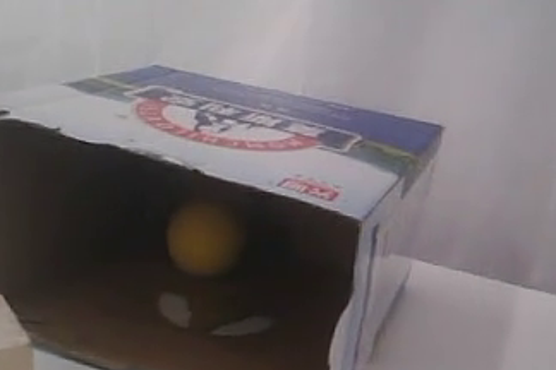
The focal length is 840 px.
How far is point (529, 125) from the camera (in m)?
0.727
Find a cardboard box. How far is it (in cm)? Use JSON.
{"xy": [81, 167], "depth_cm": 56.6}
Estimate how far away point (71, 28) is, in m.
0.813
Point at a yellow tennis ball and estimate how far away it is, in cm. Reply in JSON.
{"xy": [206, 235], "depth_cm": 61.8}
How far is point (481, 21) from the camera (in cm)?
70.1
